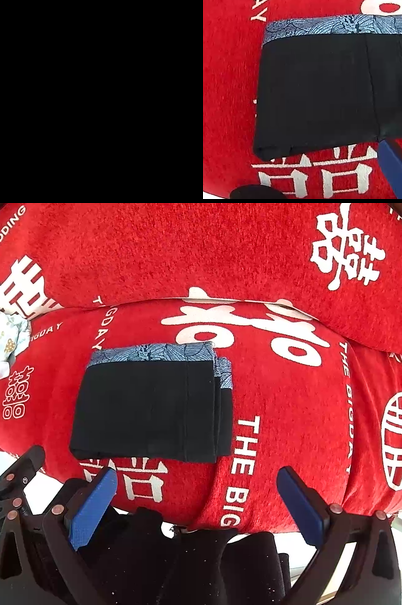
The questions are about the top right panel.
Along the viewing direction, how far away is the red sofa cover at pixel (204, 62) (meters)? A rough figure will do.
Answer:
About 0.39m
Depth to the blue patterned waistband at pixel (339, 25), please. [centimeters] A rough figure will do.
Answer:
About 33cm
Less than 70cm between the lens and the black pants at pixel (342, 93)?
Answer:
Yes
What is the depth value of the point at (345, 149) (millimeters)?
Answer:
About 327mm
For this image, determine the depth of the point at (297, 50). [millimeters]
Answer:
About 332mm
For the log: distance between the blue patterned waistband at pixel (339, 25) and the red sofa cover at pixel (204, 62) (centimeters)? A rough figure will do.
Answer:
About 27cm
